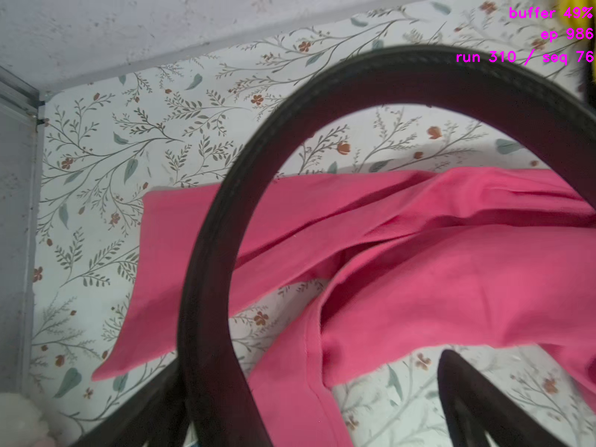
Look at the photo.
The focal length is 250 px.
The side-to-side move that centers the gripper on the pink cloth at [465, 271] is 11.5cm right.
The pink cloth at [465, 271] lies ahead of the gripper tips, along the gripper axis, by 9.9cm.
